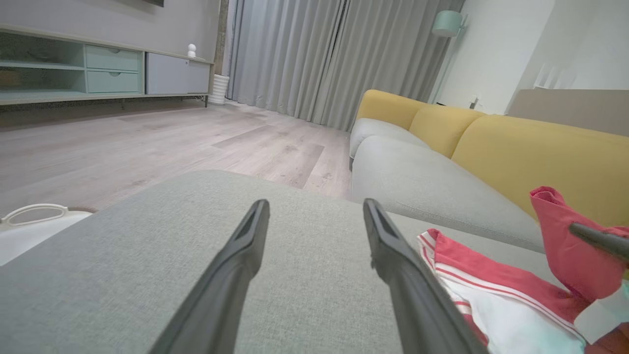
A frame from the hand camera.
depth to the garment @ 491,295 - 25 cm.
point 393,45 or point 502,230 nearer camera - Point 502,230.
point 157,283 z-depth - 21 cm.
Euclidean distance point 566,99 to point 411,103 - 154 cm.
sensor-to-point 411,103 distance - 261 cm.
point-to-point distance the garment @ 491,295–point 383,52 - 366 cm.
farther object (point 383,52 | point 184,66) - Point 383,52.
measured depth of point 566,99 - 117 cm.
